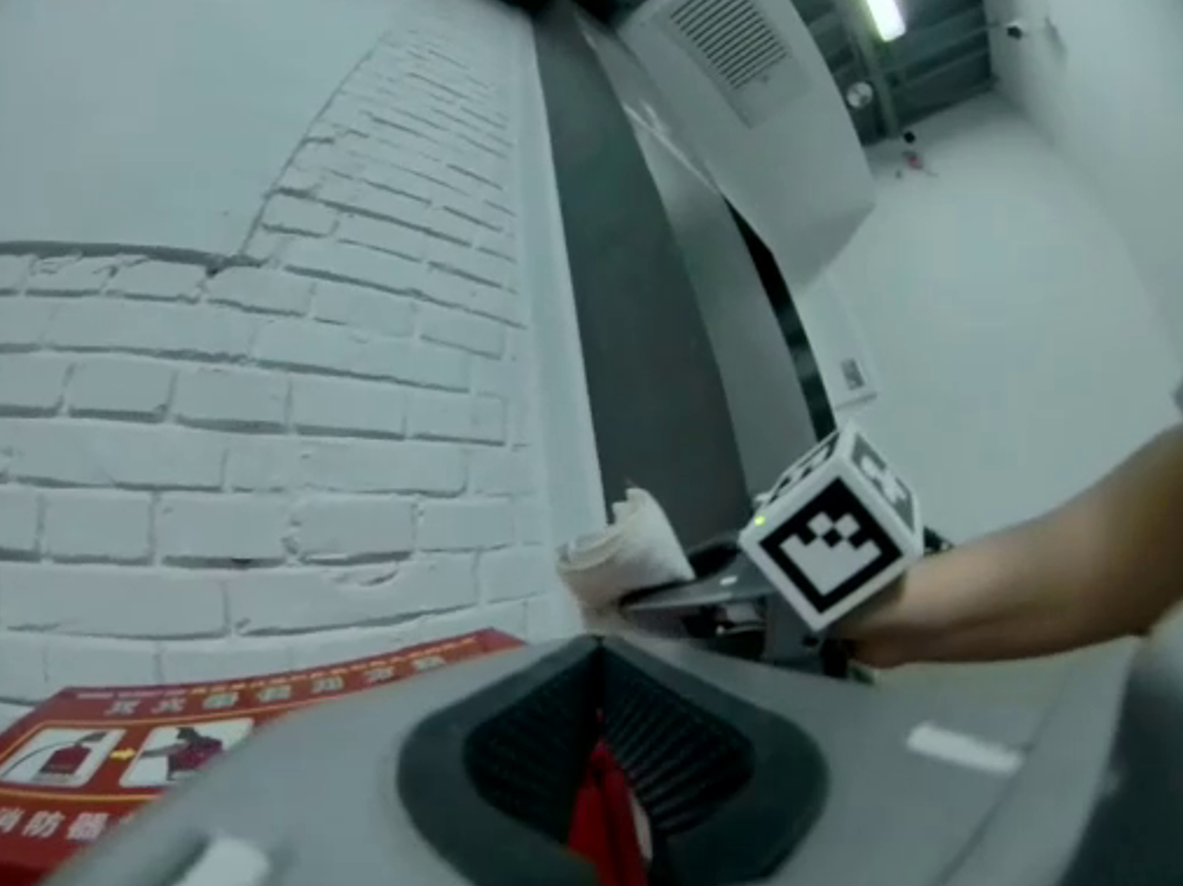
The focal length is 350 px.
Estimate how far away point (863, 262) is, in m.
2.094
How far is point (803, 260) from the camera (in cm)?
245.5
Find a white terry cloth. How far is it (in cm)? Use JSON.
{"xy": [632, 555], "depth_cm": 22.6}
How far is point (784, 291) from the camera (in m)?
2.596
